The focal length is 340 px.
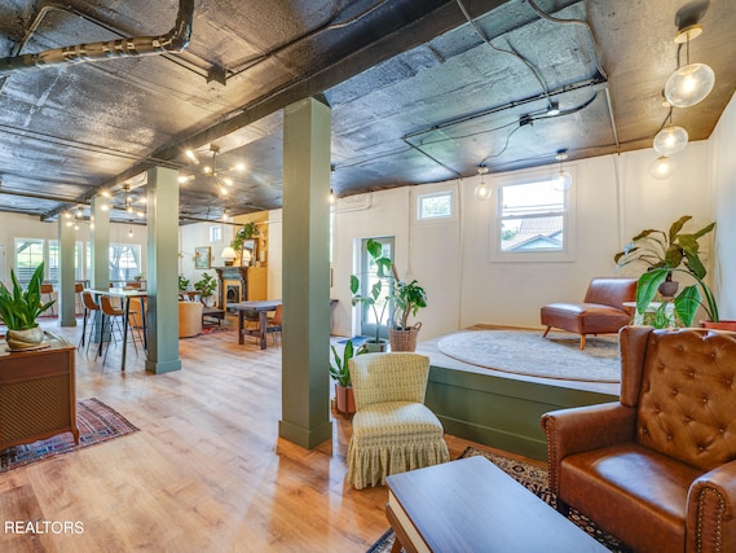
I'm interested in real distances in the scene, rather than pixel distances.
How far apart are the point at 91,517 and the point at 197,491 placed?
0.51 metres

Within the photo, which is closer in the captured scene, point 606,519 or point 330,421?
point 606,519

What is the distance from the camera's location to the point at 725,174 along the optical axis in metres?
3.05

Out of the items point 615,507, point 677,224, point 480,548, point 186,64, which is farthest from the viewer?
point 677,224

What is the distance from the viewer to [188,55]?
2.49 metres

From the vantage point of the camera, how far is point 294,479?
220 cm

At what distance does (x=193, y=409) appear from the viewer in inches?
131

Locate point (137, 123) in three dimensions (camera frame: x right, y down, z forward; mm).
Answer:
(-2382, -1585, 3618)

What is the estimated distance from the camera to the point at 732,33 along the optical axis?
2043 millimetres

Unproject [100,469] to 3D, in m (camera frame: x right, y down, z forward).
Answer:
(-1.80, 1.30, 2.36)

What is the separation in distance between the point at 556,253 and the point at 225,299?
7.67 metres

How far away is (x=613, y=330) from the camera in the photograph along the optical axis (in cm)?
338

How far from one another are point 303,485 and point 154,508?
82 centimetres

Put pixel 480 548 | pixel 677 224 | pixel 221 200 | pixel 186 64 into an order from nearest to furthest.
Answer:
pixel 480 548 → pixel 186 64 → pixel 677 224 → pixel 221 200

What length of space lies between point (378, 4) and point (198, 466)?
315 centimetres

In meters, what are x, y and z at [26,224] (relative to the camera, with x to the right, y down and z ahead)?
(-9.06, -1.38, 9.39)

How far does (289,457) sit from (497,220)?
433 centimetres

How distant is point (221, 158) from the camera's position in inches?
185

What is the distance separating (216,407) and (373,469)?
2.03 meters

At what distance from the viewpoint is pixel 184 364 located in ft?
16.1

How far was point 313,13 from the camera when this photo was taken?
6.75ft

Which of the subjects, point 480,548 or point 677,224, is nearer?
point 480,548
